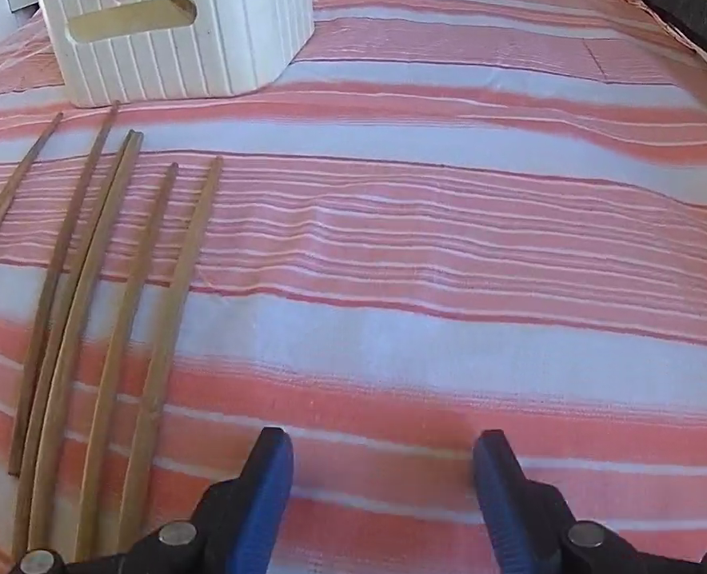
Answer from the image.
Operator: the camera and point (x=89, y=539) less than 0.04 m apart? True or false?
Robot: false
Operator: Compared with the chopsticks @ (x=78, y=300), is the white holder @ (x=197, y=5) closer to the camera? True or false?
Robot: false
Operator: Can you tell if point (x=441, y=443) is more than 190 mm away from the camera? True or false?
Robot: false
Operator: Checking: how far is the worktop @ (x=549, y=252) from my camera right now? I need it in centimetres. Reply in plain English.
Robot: The camera sees the worktop @ (x=549, y=252) at a depth of 16.8 cm.
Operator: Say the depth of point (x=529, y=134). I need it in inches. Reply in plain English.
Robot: Point (x=529, y=134) is at a depth of 8.6 in.
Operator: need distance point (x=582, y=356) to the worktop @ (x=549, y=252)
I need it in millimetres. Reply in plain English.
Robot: The direct distance between point (x=582, y=356) and the worktop @ (x=549, y=252) works out to 45 mm.
